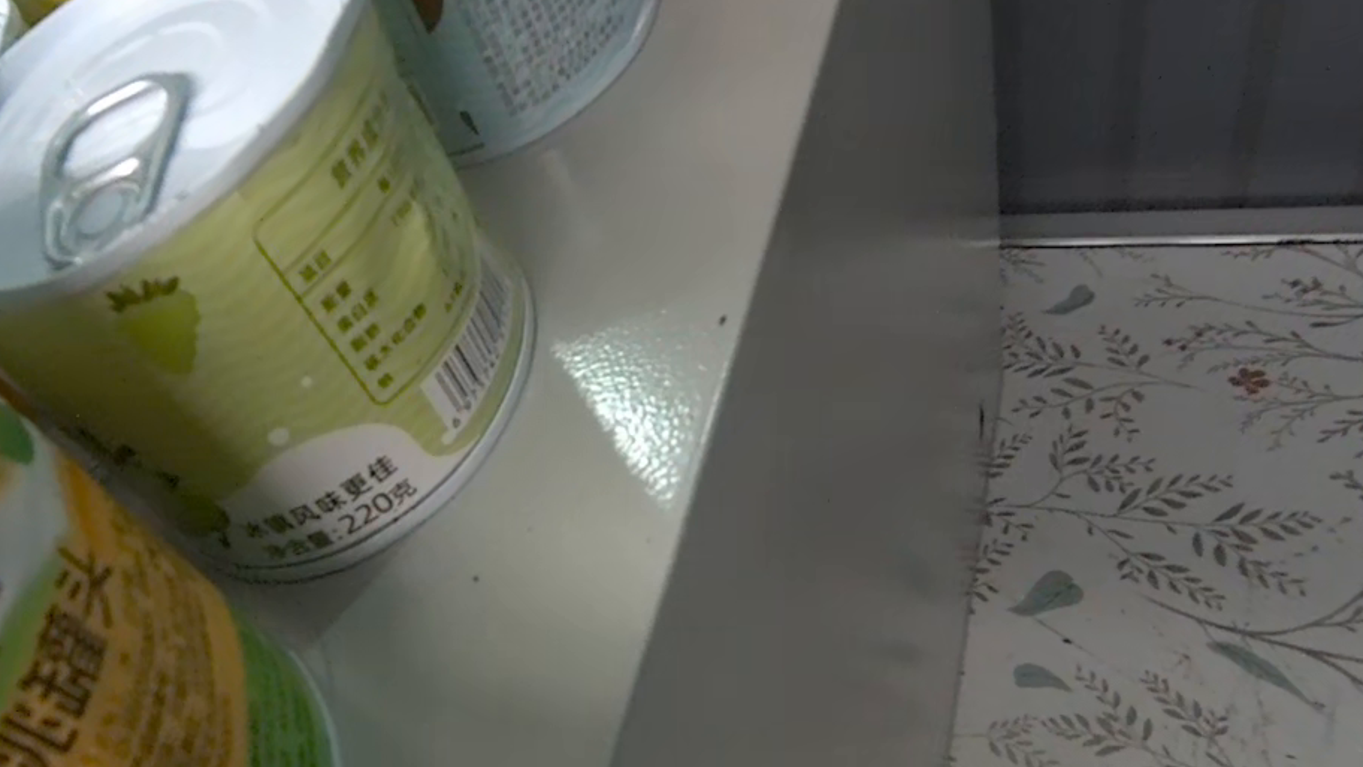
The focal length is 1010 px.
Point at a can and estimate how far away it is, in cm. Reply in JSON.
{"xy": [199, 242], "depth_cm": 11.6}
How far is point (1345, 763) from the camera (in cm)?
38.8
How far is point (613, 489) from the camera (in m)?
0.15
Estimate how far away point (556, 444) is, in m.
0.15
